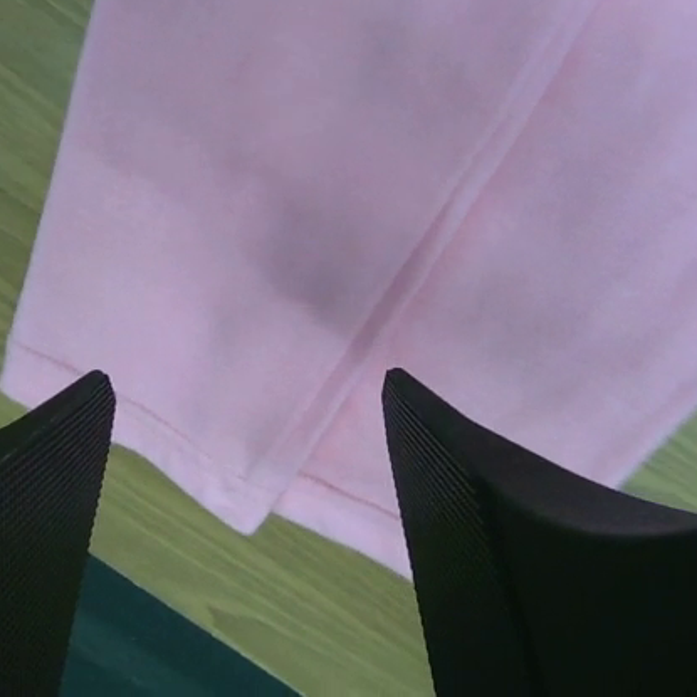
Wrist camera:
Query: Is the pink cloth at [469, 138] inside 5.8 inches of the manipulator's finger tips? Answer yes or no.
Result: yes
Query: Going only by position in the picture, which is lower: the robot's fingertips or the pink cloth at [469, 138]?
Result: the robot's fingertips
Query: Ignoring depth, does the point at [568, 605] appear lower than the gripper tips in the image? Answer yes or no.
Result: yes
